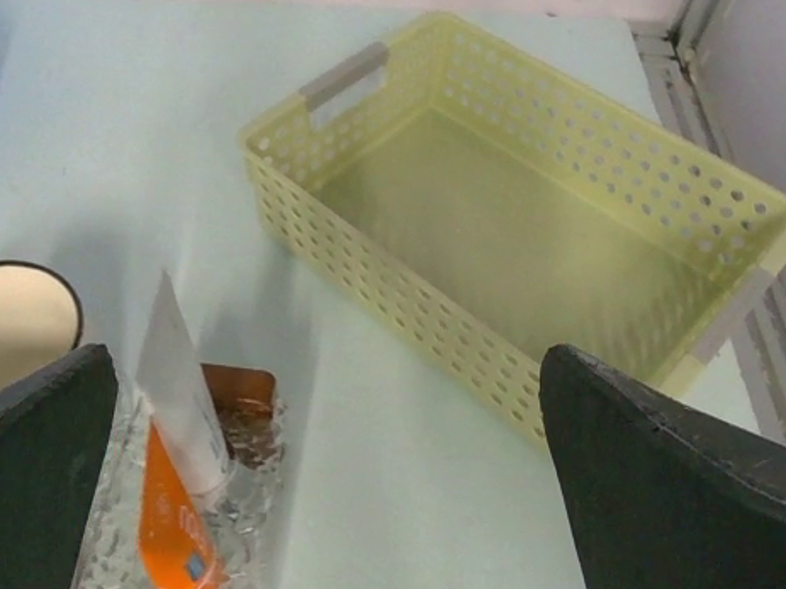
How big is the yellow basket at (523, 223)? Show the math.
Real span ≈ 29.3 cm
Opposite edges: (342, 64), (709, 358)
Span in the image = sqrt((709 - 342)^2 + (358 - 64)^2) = 470 px
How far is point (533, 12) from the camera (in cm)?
71.5
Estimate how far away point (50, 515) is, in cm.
11.4
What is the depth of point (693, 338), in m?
0.407
